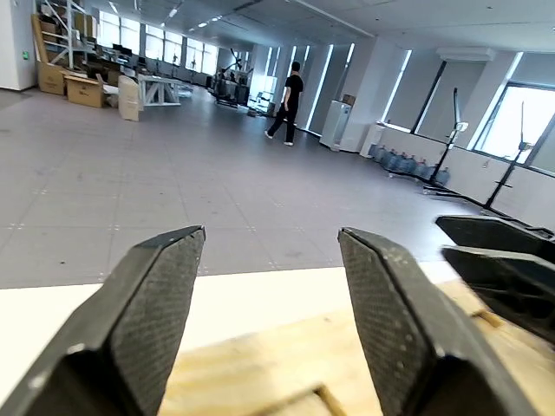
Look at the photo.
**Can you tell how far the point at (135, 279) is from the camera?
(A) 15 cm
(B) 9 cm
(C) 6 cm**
(C)

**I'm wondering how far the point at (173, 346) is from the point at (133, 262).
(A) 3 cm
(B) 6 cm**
(A)

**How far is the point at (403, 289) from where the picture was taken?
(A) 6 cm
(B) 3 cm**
(A)

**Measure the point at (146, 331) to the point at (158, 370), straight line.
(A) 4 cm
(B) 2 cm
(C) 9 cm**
(B)

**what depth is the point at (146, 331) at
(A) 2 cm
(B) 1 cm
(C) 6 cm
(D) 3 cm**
(C)

